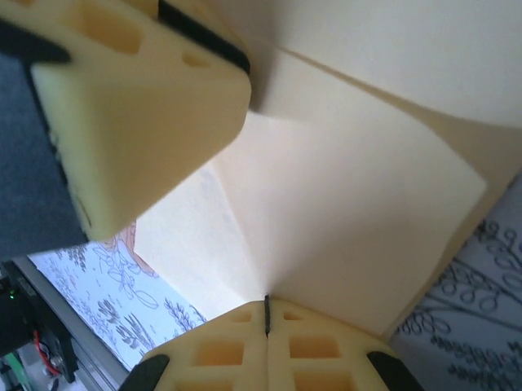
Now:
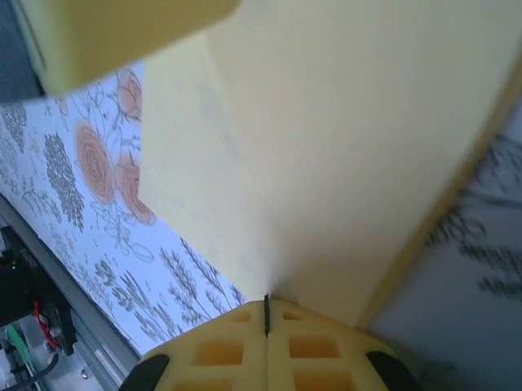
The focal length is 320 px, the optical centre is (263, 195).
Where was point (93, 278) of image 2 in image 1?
[96, 314]
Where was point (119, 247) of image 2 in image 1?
[123, 291]
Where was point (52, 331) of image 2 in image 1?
[53, 360]
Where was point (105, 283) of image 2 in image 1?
[109, 320]
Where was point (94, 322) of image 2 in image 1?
[97, 353]
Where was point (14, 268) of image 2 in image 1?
[12, 297]
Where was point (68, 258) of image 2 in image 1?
[69, 292]
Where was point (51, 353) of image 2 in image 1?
[51, 379]
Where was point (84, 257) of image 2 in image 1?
[86, 294]
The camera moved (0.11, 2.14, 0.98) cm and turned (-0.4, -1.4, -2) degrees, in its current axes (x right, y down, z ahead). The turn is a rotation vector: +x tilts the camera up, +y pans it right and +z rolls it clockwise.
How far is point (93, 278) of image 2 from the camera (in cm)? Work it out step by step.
Match in image 1: (96, 314)
Lens distortion: small
With the camera's turn undone = (96, 314) rotated by (0.4, 1.4, 2) degrees = (102, 304)
Disparity in y = 304 - 278 = 26 px
Pixels from centre = 304 - 195 = 109 px
Depth = (focal length * move down - pixels from centre * move ahead) / disparity = (320 * 2.14 - 109 * 0.98) / 26 = (684.8 - 106.82) / 26 = 577.98 / 26 = 22.2 cm
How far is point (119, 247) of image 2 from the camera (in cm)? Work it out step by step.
Match in image 1: (123, 291)
Lens distortion: small
With the camera's turn undone = (123, 291) rotated by (0.4, 1.4, 2) degrees = (129, 283)
Disparity in y = 283 - 247 = 36 px
Pixels from centre = 283 - 195 = 88 px
Depth = (focal length * move down - pixels from centre * move ahead) / disparity = (320 * 2.14 - 88 * 0.98) / 36 = (684.8 - 86.24) / 36 = 598.56 / 36 = 16.6 cm
